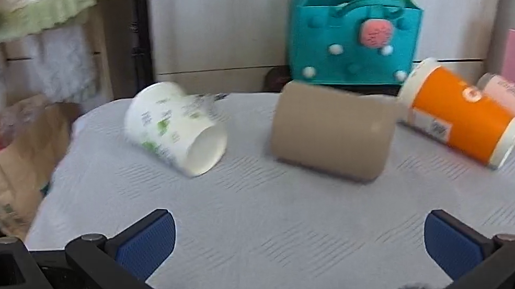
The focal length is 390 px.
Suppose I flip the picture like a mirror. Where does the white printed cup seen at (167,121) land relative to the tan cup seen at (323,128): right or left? right
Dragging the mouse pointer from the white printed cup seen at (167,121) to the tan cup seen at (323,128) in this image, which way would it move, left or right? right
